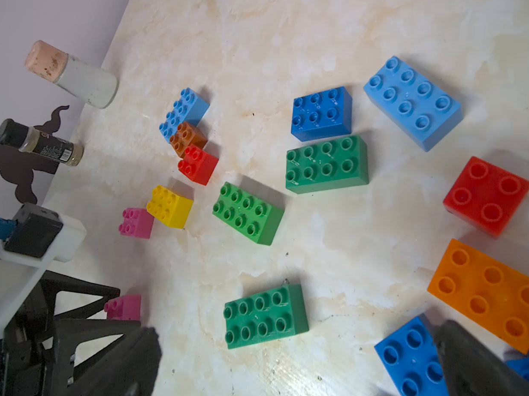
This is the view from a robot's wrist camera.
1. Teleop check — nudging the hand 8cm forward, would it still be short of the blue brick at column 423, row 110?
yes
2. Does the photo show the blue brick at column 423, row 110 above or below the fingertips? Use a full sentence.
The blue brick at column 423, row 110 appears above the fingertips in the photo.
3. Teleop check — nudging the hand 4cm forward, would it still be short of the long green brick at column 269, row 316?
yes
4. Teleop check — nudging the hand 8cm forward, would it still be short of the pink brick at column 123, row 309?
yes
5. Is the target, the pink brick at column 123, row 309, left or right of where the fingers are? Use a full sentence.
Compared with the jaws, the pink brick at column 123, row 309 is off to the left.
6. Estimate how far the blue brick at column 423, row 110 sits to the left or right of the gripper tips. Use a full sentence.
The lateral shift required before the jaws line up with the blue brick at column 423, row 110 is 8.5cm to the right.
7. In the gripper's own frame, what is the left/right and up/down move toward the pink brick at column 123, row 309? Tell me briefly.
Move the gripper 19.3cm to the left and 16.9cm down.
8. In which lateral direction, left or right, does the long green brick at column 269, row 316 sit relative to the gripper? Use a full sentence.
Compared with the jaws, the long green brick at column 269, row 316 is off to the left.
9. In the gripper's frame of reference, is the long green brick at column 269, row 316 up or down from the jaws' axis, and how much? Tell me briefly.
Move the gripper 9.4cm down.
